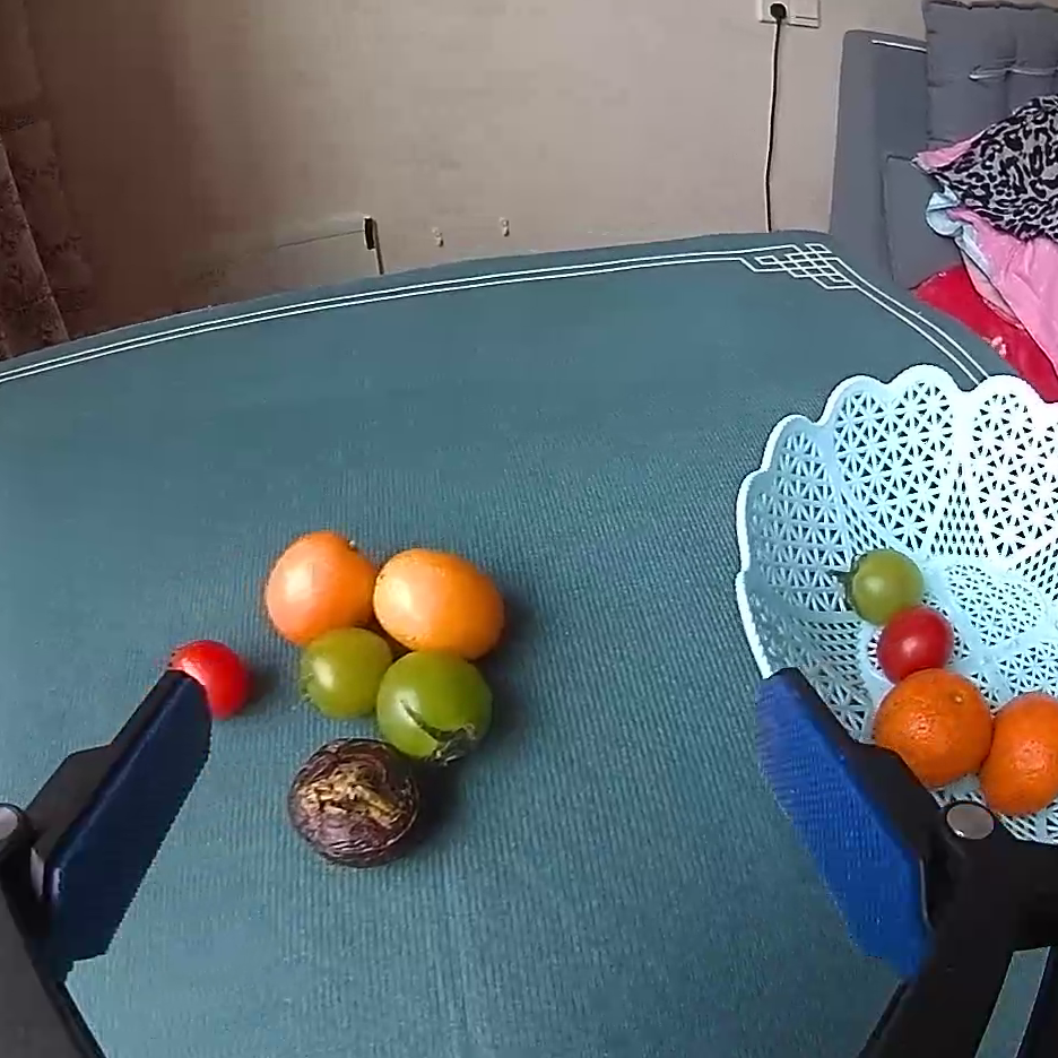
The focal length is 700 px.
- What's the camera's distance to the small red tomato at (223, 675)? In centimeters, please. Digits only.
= 21.3
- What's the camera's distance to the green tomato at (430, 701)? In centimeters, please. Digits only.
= 19.3
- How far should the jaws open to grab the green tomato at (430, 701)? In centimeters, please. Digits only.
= 3.3
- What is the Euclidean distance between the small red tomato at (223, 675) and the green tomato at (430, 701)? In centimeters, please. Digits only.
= 7.3
